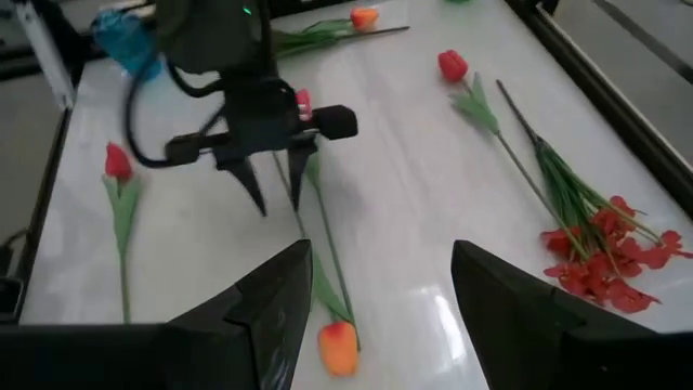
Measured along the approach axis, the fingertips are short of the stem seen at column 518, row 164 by 303mm.
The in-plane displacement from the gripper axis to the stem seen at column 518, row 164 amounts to 187mm right and 52mm down.
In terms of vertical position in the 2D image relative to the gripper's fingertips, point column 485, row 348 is further down.
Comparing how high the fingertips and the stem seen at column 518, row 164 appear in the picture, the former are lower.
